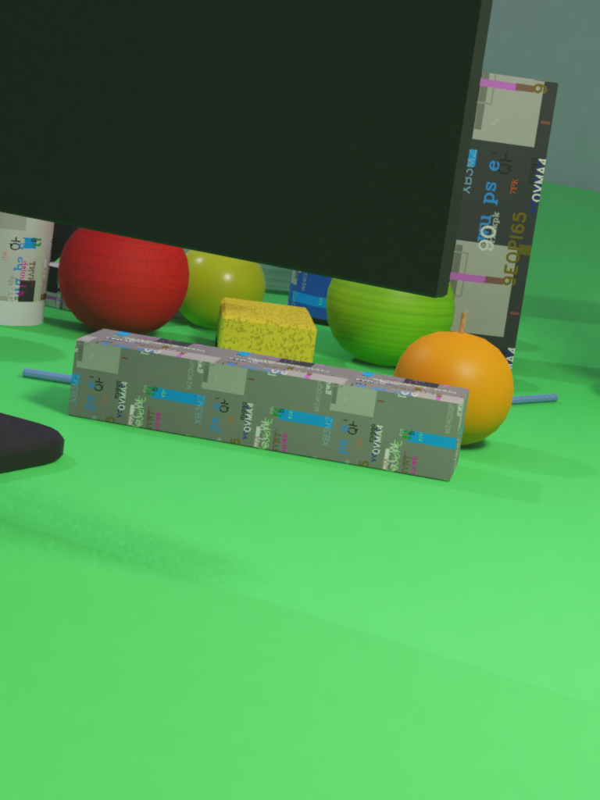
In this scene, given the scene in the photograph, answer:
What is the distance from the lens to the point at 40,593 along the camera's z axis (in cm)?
50.8

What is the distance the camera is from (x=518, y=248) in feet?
3.596

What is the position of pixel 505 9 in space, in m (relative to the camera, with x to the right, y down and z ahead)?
(0.713, -1.356, 5.721)

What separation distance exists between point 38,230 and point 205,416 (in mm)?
294

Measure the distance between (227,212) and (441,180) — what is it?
7.8 centimetres

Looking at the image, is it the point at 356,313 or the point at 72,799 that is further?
the point at 356,313

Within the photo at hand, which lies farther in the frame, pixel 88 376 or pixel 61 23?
pixel 88 376

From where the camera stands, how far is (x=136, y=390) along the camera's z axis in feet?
2.501

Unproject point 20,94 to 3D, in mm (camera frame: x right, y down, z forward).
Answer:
(-98, -107, 580)

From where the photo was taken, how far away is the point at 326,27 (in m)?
0.517

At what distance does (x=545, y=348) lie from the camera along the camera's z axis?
4.114 feet

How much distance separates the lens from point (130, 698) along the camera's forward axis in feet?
1.418

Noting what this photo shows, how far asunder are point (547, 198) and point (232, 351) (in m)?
3.411

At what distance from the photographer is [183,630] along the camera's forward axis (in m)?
0.492

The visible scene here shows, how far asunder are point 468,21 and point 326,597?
0.625ft

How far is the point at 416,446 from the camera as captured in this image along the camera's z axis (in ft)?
2.437

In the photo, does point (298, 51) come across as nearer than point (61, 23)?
Yes
